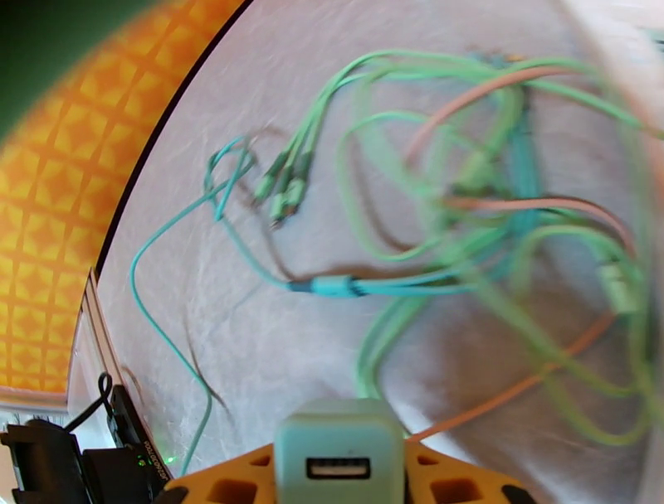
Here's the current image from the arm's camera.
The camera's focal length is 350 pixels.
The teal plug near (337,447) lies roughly 3.5 cm from the fingertips.
